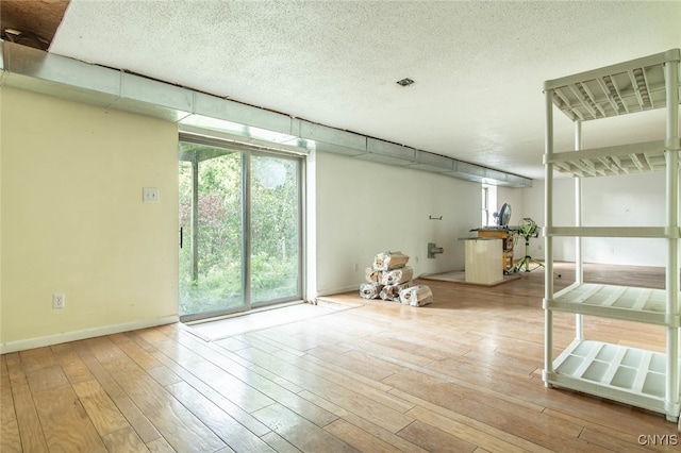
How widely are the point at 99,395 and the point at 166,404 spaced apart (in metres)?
0.46

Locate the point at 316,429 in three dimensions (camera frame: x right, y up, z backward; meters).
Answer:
(-0.12, -0.98, -1.74)

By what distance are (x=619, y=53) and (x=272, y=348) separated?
11.2 ft

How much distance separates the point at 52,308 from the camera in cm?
295

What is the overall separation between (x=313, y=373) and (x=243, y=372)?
1.55 ft

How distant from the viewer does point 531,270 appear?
7.75m

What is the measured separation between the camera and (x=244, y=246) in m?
4.38

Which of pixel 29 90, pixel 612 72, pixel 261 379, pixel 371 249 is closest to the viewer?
pixel 612 72

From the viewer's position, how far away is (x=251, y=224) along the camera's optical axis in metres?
4.48

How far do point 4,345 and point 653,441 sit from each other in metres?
4.11

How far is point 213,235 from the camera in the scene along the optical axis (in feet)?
13.6

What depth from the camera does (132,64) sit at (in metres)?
2.75

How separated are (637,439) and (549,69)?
2.55 meters

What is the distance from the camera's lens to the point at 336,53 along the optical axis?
8.50ft

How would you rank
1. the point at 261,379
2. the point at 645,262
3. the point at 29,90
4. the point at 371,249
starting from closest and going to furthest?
the point at 261,379
the point at 29,90
the point at 371,249
the point at 645,262

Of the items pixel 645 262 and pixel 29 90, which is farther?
pixel 645 262

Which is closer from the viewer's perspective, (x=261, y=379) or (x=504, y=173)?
(x=261, y=379)

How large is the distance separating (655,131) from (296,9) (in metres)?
5.36

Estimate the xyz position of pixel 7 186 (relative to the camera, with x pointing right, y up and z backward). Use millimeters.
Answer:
(-2520, 302, -2730)

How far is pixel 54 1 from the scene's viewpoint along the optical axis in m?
2.07

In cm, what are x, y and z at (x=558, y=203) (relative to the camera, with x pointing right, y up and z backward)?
(578, 61, -957)

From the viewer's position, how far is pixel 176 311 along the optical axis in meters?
3.63

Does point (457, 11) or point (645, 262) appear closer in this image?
point (457, 11)
